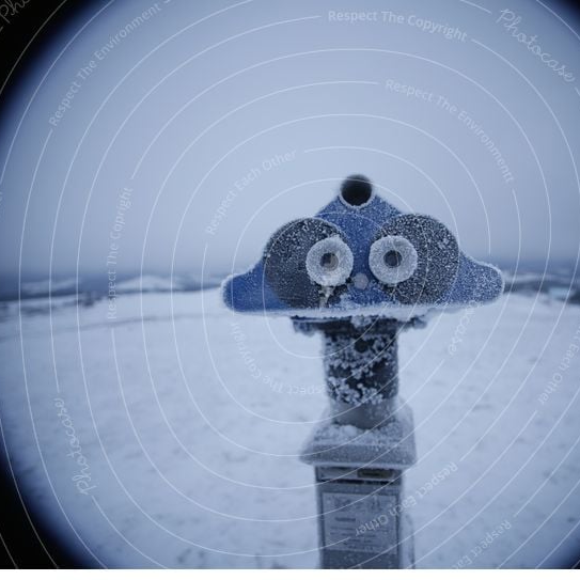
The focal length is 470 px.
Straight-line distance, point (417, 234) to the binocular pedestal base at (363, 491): two hundred forty-seven millimetres.
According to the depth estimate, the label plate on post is four hundred fifty-one millimetres from the camera.
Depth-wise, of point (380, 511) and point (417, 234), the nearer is point (417, 234).
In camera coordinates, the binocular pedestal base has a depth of four hundred forty-five millimetres.
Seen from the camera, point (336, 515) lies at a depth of four hundred fifty-two millimetres.
